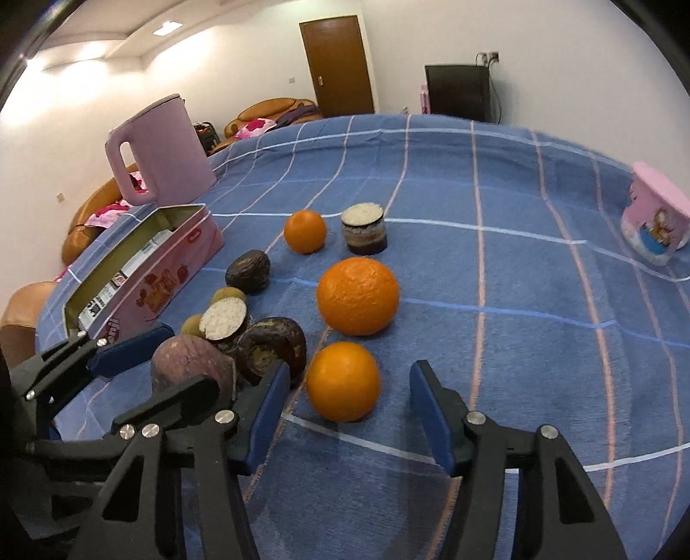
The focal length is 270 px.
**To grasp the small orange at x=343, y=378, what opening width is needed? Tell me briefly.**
3.3cm or so.

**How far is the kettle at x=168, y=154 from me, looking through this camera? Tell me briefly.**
Close to 33.7cm.

